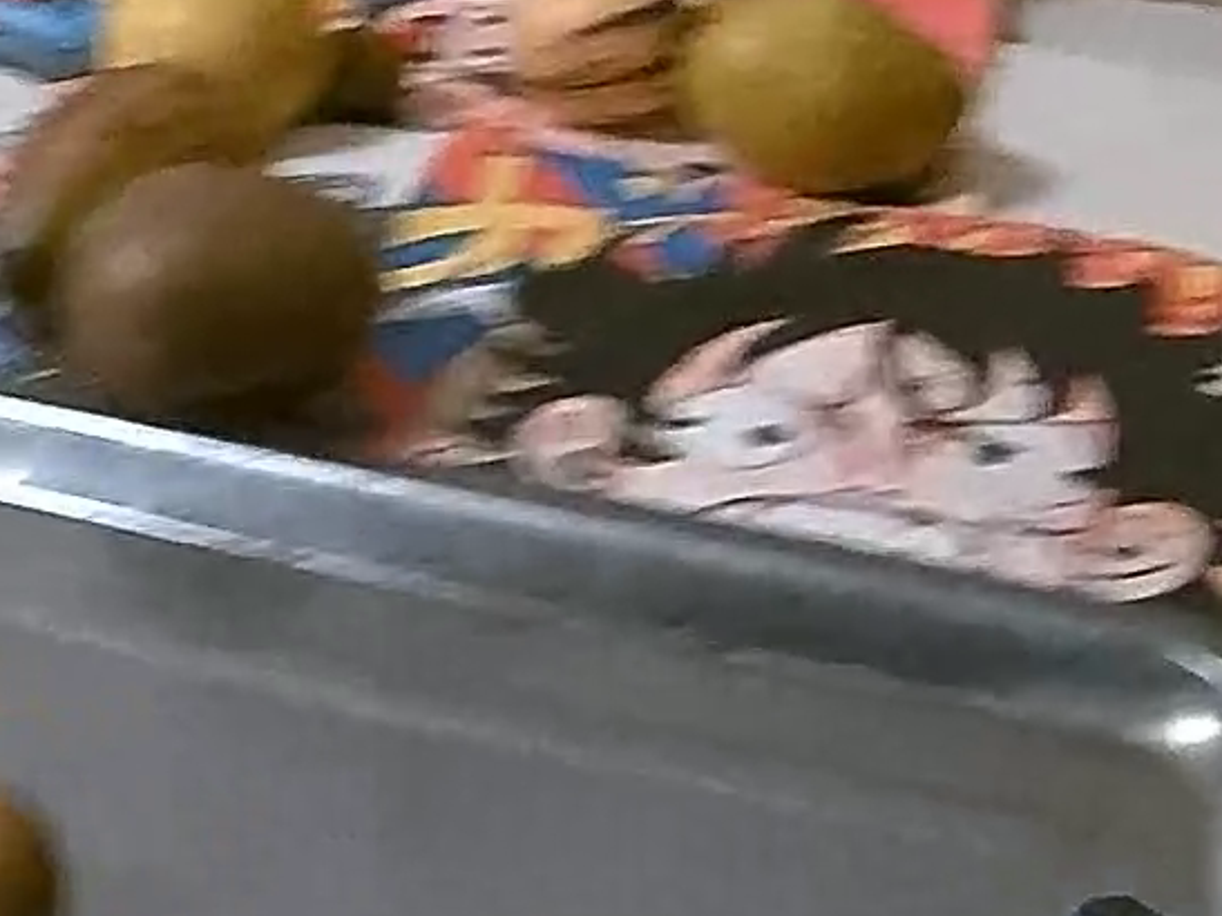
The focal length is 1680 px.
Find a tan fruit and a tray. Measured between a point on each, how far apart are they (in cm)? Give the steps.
Tan fruit: pixel (809, 83), depth: about 39.5 cm
Tray: pixel (575, 901), depth: about 23.9 cm
Gap in the image plane: about 17.3 cm
Depth gap = 39.5 - 23.9 = 15.6 cm
Total distance = sqrt(gap in the image plane^2 + depth gap^2) = sqrt(17.3^2 + 15.6^2) = 23.3 cm
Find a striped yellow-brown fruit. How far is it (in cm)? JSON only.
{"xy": [599, 23], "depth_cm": 42.6}
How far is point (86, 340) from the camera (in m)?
0.315
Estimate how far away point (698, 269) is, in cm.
39.1
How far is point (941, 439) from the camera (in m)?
0.333
